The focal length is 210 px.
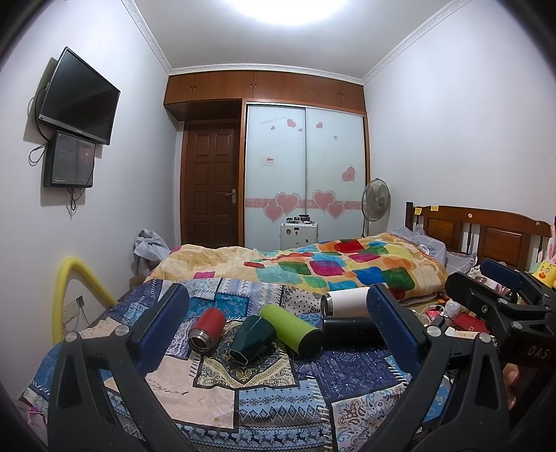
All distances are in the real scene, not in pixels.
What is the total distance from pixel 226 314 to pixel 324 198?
201.7 centimetres

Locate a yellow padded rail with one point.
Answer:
(59, 295)

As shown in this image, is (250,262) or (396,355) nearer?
(396,355)

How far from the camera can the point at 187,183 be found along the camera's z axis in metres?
2.808

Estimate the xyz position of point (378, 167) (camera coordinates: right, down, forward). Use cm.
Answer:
(117.1, -66.2, 225.0)

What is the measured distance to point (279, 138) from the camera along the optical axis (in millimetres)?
2330

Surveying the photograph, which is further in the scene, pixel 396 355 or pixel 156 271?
pixel 156 271

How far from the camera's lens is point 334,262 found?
42.70 inches

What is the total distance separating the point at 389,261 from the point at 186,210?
2.655 m

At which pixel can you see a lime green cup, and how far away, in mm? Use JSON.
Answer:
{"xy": [290, 328], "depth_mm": 389}

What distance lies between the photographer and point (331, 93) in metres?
2.304

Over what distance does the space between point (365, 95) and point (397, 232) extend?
2023mm

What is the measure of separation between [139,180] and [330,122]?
226.3cm

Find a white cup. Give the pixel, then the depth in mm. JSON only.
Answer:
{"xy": [345, 301], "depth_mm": 474}

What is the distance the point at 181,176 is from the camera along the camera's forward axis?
2784 millimetres

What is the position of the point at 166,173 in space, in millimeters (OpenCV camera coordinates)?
(-1479, -663, 2485)

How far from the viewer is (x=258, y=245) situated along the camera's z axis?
7.934ft

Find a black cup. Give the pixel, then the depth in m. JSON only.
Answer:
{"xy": [351, 331], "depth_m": 0.377}

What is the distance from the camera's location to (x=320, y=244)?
140.4 cm

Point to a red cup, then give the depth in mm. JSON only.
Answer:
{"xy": [207, 328], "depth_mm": 379}

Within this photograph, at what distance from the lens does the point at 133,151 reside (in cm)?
157.5

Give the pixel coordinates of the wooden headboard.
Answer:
(487, 228)

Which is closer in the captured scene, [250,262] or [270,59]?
[250,262]
